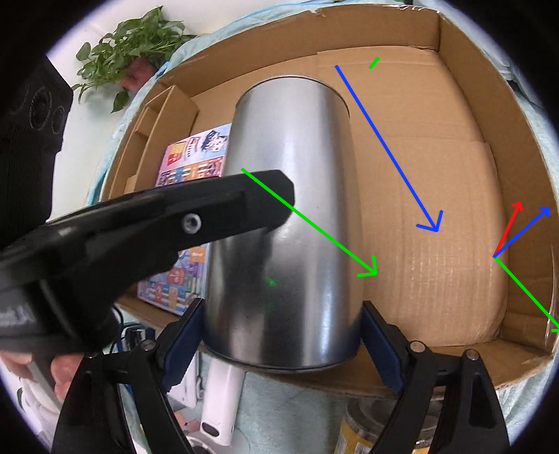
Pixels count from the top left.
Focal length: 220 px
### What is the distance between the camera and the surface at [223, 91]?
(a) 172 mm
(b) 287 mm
b

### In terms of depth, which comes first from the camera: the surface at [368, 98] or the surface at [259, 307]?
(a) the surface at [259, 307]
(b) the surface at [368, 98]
a

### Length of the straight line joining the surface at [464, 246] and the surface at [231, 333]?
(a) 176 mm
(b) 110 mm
a

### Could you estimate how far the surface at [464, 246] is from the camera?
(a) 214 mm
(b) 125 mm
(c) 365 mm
b

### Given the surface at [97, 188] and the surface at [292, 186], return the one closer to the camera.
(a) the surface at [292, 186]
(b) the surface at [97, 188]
a

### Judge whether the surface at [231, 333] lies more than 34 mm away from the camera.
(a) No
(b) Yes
b

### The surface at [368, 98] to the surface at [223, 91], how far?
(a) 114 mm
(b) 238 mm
b

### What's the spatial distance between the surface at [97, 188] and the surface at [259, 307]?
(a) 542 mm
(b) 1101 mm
a

